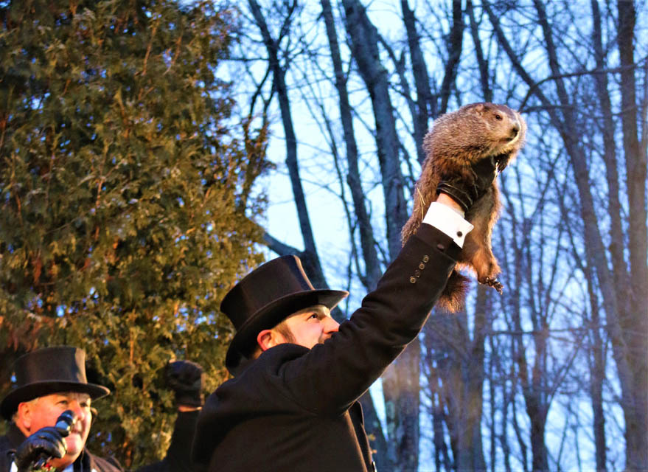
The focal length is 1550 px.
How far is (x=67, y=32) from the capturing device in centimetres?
1110

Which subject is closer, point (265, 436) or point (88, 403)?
point (265, 436)

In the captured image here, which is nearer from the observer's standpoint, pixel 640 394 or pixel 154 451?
pixel 154 451

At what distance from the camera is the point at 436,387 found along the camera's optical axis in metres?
24.3

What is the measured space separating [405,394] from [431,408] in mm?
12299

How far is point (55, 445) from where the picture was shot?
5.90 meters

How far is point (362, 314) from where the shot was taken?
4184 mm

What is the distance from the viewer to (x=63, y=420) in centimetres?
635

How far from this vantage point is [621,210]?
23484 mm

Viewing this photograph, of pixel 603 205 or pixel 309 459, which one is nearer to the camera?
pixel 309 459

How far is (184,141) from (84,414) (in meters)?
4.16

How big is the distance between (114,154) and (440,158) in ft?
22.1

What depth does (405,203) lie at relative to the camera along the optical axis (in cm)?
1519

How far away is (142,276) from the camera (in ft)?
35.4

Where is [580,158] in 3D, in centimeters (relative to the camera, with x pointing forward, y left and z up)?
(2123, -351, 107)

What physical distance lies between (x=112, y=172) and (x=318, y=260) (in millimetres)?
8682

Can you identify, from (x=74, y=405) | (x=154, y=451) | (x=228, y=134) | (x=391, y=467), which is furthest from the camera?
(x=391, y=467)

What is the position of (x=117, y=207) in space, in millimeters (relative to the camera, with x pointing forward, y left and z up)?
(10734, 1429, 197)

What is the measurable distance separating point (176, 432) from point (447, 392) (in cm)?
1377

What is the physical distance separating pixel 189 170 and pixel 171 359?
1.53 metres

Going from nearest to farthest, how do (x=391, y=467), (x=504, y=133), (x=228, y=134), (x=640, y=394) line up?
(x=504, y=133) < (x=228, y=134) < (x=391, y=467) < (x=640, y=394)

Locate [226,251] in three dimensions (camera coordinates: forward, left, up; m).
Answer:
(11.98, 0.75, -0.12)

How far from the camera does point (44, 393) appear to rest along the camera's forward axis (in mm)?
8039
